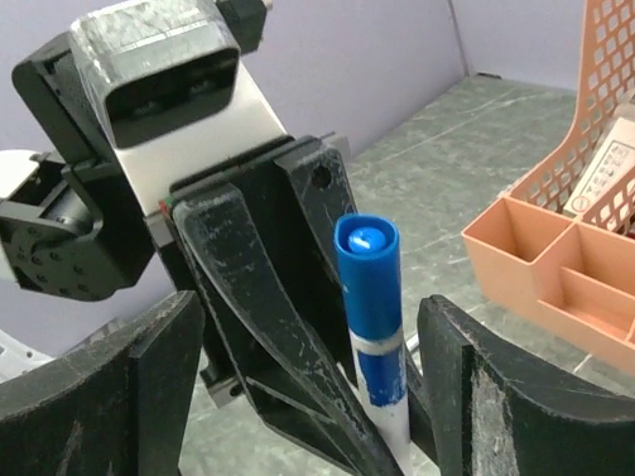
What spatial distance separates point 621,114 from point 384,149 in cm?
37.7

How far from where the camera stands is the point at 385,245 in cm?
12.7

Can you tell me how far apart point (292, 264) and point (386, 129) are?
76.9 cm

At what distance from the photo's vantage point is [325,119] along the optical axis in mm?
864

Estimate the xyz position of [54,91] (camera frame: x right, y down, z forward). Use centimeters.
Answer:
(-11.1, -6.2, 23.5)

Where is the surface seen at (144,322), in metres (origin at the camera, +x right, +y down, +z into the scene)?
(-0.037, 0.018, 0.119)

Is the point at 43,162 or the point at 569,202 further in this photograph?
the point at 569,202

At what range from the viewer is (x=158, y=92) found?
158mm

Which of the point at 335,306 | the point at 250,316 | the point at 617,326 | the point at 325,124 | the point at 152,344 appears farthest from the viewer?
the point at 325,124

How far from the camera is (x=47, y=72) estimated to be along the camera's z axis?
229 millimetres

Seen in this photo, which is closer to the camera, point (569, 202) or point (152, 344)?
point (152, 344)

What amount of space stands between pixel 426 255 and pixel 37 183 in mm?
451

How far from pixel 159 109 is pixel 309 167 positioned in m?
0.05

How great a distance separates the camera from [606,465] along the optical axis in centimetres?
5.0

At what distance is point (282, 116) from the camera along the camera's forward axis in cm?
82.6

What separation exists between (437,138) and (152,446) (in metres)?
0.79

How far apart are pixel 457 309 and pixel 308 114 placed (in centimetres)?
75.4

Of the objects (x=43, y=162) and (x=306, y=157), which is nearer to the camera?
(x=306, y=157)

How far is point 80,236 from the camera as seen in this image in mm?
279

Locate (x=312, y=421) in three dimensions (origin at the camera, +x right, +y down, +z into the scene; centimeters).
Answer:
(-0.2, 6.7, 20.1)

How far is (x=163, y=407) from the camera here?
111 mm

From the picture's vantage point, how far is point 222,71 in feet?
0.54

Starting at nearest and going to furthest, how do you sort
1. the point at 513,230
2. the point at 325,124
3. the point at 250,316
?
the point at 250,316 < the point at 513,230 < the point at 325,124
